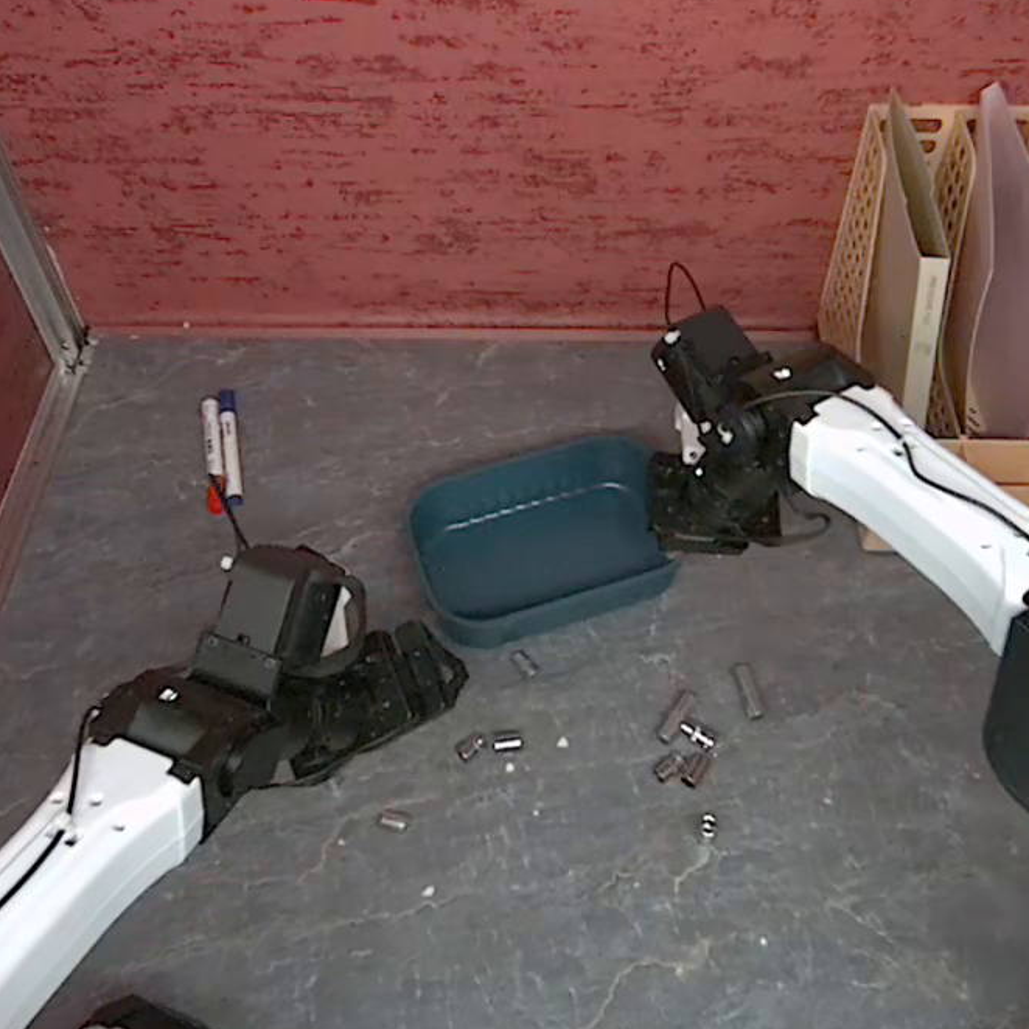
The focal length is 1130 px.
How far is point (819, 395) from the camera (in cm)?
67.3
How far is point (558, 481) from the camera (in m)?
1.08
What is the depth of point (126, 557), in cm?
105.2
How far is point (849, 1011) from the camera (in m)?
0.81
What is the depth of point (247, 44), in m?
1.00
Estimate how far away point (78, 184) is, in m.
1.12
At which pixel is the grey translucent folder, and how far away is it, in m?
(1012, 310), 1.050 m
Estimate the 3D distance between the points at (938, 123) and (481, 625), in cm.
62.8
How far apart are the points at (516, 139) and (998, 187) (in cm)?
44.4
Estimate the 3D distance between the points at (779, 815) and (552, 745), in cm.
19.1
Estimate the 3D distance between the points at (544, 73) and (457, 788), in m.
0.62
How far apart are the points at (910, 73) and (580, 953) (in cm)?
79.7
